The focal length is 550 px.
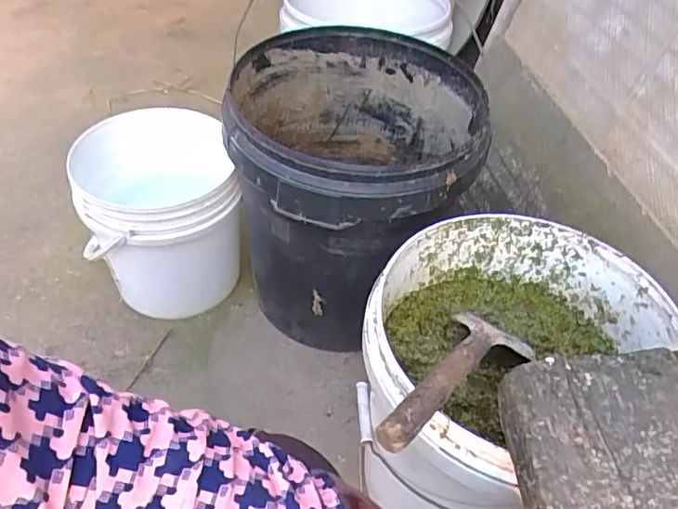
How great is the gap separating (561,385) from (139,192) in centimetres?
81.8

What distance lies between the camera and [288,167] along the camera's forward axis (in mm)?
646

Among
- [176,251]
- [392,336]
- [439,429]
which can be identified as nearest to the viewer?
[439,429]

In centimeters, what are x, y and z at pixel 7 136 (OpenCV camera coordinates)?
(-73.3, -26.2, 121.7)

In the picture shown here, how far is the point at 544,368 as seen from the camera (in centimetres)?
42.2

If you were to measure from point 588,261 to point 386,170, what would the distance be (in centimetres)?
25.9

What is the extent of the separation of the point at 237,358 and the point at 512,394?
0.604 metres

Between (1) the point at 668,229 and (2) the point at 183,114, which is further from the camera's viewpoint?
(2) the point at 183,114

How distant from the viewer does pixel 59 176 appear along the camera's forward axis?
3.729 feet

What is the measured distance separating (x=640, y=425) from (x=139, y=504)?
341mm

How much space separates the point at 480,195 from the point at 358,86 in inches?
12.67

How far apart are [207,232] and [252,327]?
0.746ft

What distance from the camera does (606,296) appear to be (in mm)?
641

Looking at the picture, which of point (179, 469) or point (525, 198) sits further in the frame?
point (525, 198)

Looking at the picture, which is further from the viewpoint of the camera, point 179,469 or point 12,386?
point 179,469

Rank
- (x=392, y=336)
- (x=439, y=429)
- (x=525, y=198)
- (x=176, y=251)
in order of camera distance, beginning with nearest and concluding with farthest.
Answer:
(x=439, y=429) < (x=392, y=336) < (x=176, y=251) < (x=525, y=198)

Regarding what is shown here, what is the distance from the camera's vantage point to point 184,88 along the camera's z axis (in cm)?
140.5

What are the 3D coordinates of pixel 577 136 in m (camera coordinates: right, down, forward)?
(0.363, -0.180, 0.836)

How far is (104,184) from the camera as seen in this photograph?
99.5 cm

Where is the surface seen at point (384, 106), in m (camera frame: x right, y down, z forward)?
(0.080, -0.259, 0.961)

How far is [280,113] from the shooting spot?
36.34 inches

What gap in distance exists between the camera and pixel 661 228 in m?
0.678

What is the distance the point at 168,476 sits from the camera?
0.747ft
